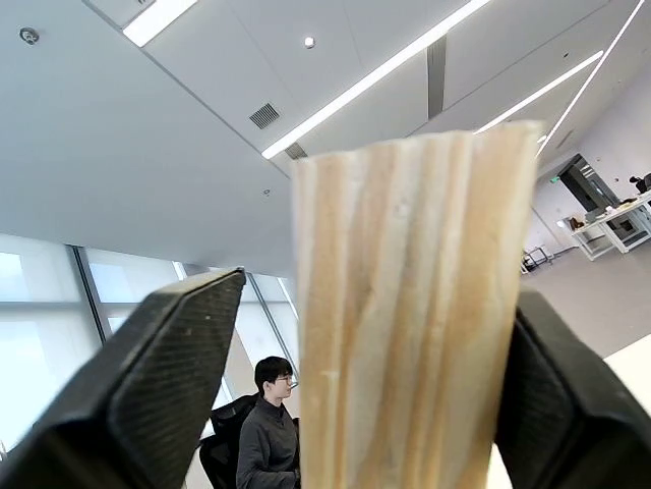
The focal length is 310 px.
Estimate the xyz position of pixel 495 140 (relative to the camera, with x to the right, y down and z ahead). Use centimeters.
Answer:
(3.2, -2.4, 6.4)

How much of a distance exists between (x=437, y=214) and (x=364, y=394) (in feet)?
0.145

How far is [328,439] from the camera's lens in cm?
7.7

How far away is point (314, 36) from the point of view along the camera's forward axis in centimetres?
203.9

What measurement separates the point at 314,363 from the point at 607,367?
0.056 m

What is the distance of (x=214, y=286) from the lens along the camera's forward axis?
0.080m

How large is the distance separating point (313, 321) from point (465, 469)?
4.8 cm

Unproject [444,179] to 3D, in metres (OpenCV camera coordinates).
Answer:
(0.022, -0.016, 0.065)

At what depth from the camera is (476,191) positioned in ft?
0.216

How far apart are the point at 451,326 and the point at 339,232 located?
1.31 inches

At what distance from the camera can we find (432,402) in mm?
70

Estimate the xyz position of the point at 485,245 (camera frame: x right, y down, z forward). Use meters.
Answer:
(0.031, -0.003, 0.066)

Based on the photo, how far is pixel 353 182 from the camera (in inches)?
2.89

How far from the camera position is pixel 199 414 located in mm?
73

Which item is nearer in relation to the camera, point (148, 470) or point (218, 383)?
point (148, 470)

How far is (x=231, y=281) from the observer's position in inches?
3.56

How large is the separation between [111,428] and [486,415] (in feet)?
0.236

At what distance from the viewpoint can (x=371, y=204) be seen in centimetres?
6.9
